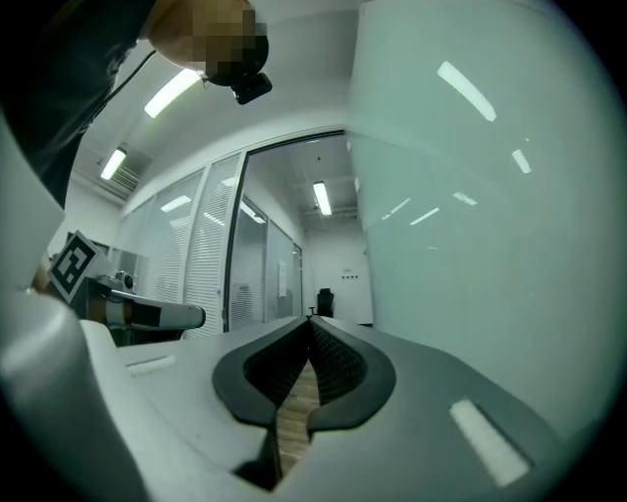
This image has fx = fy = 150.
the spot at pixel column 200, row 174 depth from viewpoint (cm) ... 117.3
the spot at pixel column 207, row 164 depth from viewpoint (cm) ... 116.0
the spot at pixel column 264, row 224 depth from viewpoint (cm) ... 215.2
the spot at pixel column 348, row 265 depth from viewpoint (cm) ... 385.5
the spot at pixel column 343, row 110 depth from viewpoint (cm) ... 94.3
